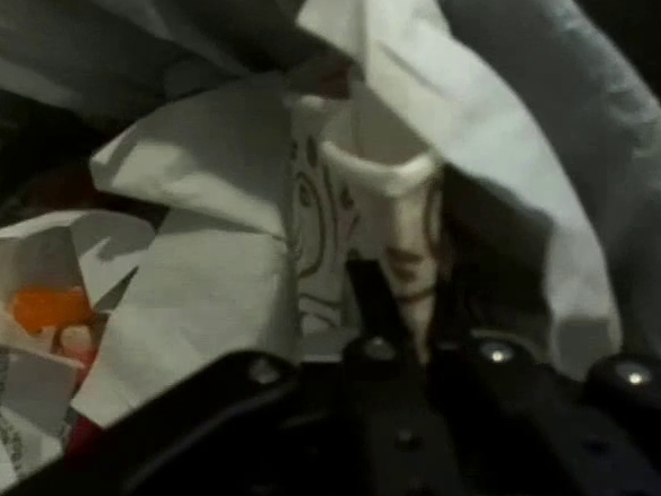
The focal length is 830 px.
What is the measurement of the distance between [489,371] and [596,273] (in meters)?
0.028

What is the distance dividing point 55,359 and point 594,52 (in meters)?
0.122

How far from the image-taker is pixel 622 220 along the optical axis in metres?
0.153

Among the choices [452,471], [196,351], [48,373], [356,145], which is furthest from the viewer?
[196,351]

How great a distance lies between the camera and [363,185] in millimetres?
135

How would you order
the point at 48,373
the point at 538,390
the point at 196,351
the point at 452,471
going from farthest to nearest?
the point at 196,351, the point at 48,373, the point at 538,390, the point at 452,471

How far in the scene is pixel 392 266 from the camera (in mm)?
140

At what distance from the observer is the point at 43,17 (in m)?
0.204

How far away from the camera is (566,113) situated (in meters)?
0.153

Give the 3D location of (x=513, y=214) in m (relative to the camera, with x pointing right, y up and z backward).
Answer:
(0.029, 0.005, -0.137)

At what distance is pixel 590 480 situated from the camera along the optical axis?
3.73 inches

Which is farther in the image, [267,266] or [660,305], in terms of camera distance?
[267,266]

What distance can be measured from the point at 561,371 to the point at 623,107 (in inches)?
1.79

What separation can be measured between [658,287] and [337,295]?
0.191 ft

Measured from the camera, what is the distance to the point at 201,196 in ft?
0.672

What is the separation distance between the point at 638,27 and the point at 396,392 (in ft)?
1.145

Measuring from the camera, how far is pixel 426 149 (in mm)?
130

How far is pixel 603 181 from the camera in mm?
153

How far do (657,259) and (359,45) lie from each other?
0.064m

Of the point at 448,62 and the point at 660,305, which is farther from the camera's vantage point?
the point at 660,305

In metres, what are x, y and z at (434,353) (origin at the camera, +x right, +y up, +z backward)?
(0.017, -0.017, -0.139)

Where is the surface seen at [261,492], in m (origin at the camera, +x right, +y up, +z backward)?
(-0.010, -0.036, -0.123)

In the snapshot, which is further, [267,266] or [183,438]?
[267,266]
